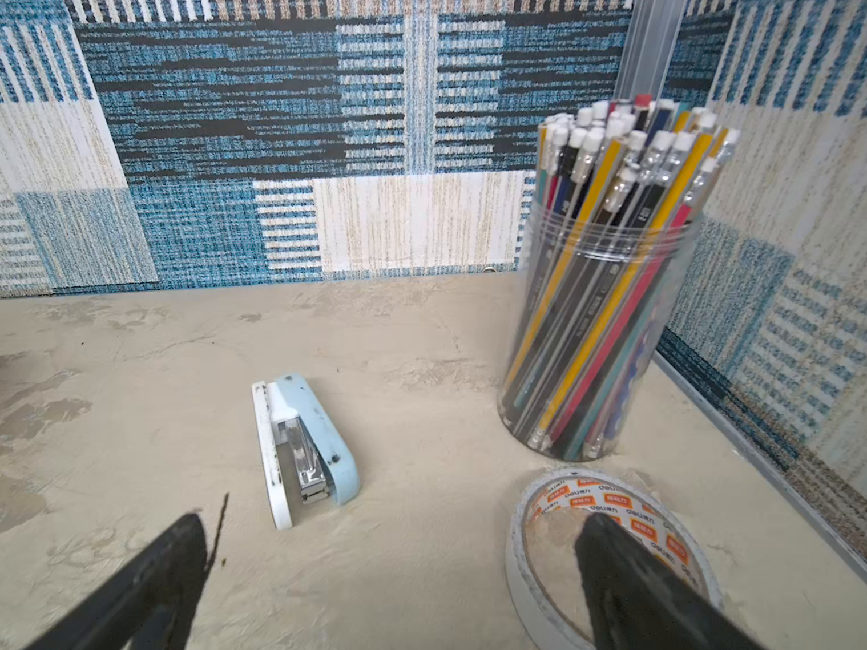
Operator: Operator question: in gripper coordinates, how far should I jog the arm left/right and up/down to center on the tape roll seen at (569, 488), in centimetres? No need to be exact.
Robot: 10 to the right, then 9 down
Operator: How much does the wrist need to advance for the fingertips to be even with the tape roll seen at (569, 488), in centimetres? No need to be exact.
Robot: 10
